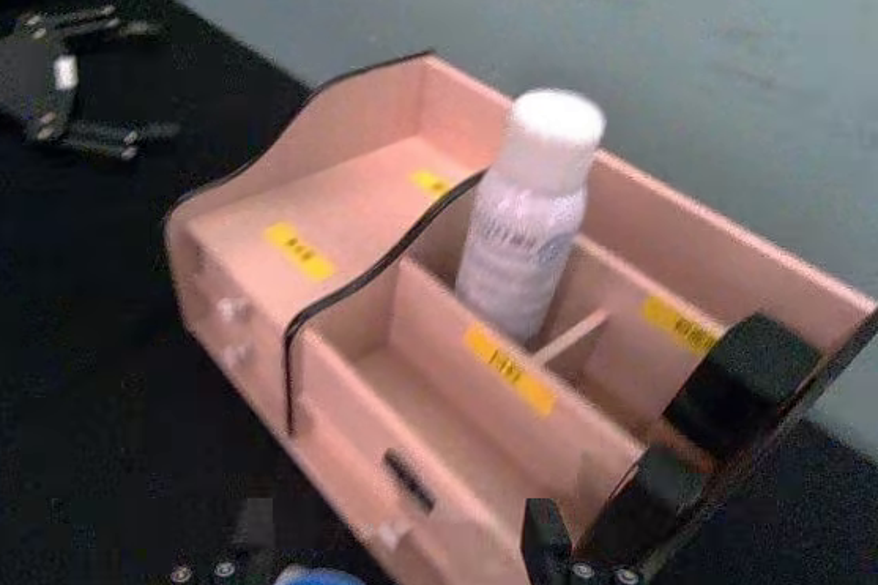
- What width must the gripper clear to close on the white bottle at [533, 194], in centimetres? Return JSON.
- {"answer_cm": 4.3}
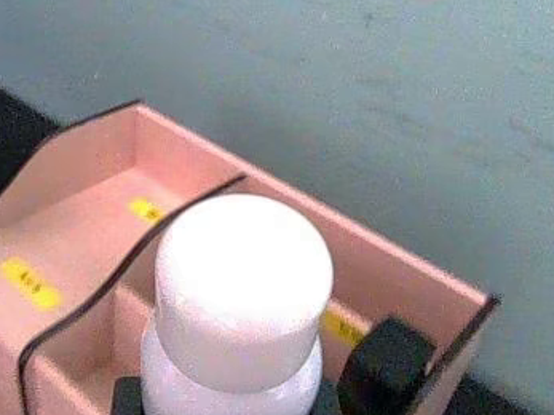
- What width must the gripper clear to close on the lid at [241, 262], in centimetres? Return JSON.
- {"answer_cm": 3.2}
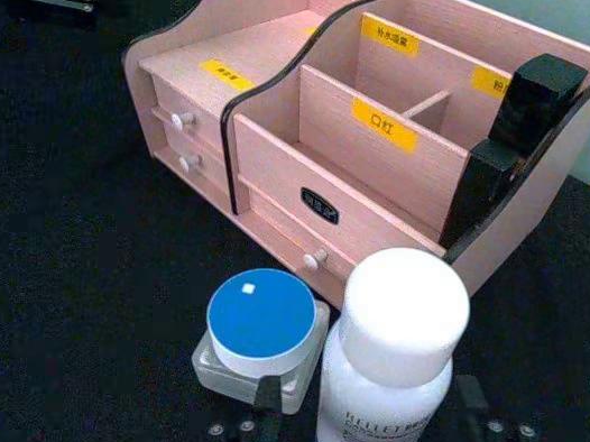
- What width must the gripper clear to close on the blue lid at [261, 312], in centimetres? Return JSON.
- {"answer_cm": 5.2}
